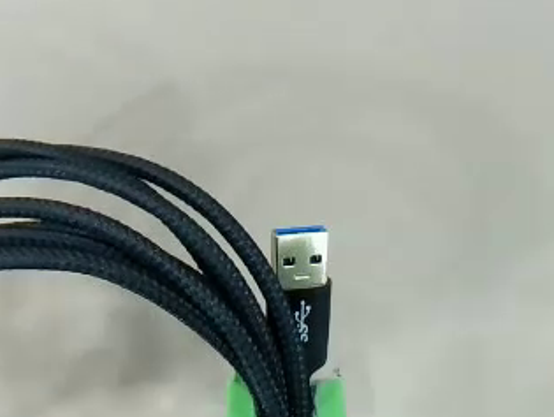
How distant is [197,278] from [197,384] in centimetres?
9.4

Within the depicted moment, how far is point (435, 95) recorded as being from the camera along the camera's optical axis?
189 mm

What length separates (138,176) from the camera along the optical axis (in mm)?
132

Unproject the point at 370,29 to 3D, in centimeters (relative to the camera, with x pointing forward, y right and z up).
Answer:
(18.5, 2.8, 5.4)

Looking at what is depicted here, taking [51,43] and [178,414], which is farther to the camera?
[178,414]

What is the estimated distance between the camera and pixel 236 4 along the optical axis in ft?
0.600

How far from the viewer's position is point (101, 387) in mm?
207

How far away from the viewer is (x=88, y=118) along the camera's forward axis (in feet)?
0.621

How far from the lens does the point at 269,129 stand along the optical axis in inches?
7.51

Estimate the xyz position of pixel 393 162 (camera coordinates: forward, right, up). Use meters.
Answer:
(0.193, 0.035, 0.014)

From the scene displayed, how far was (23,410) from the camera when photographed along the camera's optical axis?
0.209 meters

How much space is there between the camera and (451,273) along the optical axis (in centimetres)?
20.0

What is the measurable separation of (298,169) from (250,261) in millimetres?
65

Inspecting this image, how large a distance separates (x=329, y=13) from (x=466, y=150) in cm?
6.0

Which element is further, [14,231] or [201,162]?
[201,162]

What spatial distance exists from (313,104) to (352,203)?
3.2 cm

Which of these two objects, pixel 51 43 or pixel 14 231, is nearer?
pixel 14 231
